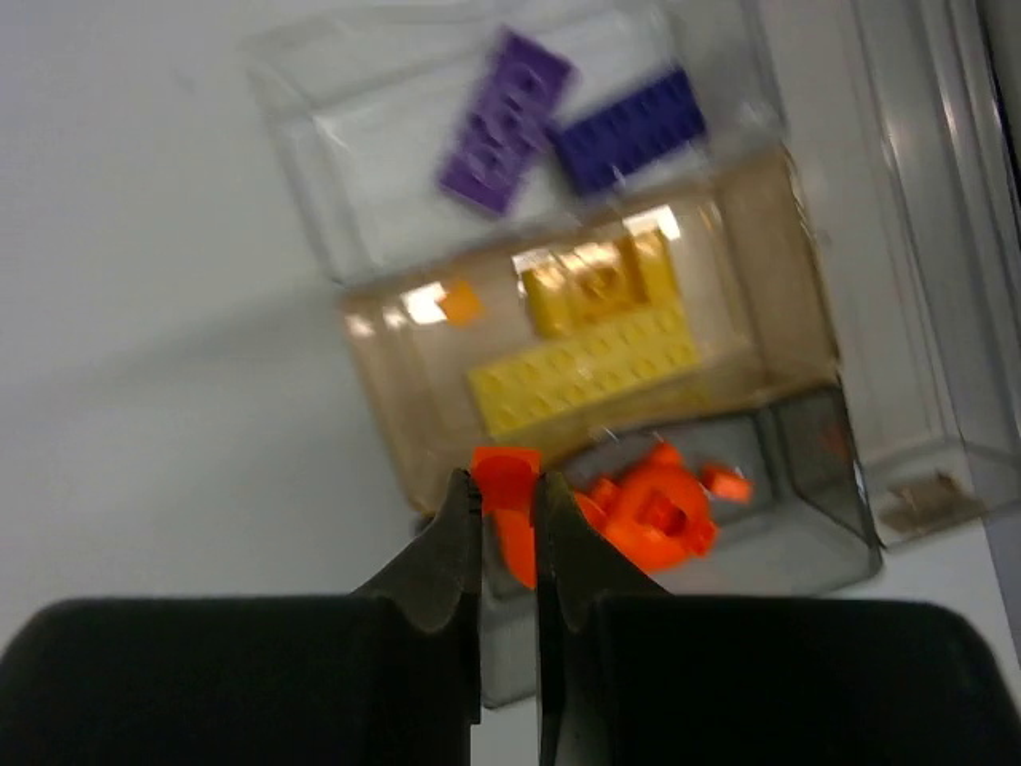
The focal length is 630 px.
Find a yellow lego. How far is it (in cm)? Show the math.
Pixel: (643, 347)
Edge pixels: (479, 406), (688, 330)
Apparent size = √((688 − 479)² + (406 − 330)²) = 222 px
Physical size ≈ 9.3 cm
Distance from the camera = focal length × physical size / apparent size = 630 × 9.3 / 222 = 26.4 cm
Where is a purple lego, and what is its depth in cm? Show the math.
Pixel: (501, 136)
Edge pixels: (473, 202), (542, 48)
Apparent size = √((542 − 473)² + (202 − 48)²) = 169 px
Physical size ≈ 6.2 cm
Distance from the camera = focal length × physical size / apparent size = 630 × 6.2 / 169 = 23.1 cm
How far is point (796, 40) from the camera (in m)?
0.26
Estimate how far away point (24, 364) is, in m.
0.26
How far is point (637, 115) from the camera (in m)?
0.24
